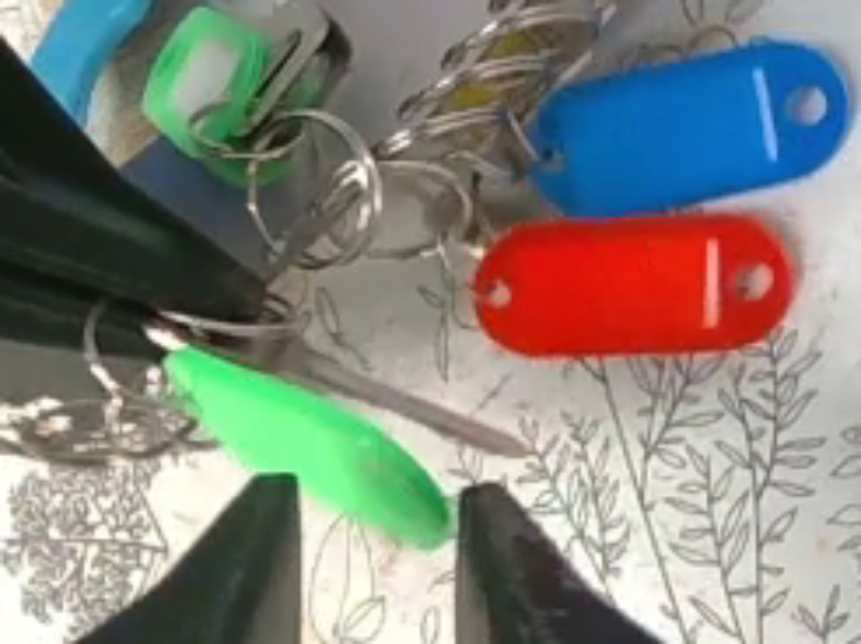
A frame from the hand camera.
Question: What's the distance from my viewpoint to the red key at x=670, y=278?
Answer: 20.9 centimeters.

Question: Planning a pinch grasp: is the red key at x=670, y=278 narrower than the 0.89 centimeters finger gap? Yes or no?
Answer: No.

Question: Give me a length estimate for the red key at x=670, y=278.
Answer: 5.0 centimeters.

